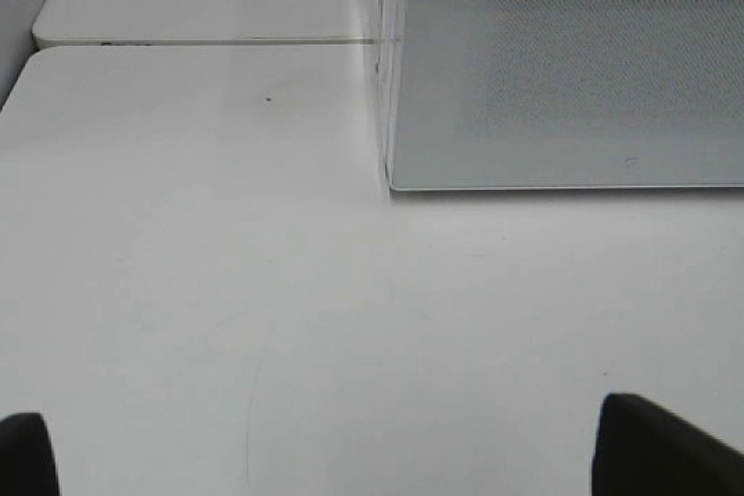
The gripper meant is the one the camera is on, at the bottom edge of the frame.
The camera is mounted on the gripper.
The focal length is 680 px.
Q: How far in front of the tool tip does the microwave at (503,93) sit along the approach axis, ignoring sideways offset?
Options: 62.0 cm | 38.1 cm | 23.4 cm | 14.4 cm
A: 38.1 cm
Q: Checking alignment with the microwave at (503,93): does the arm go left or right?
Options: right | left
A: right
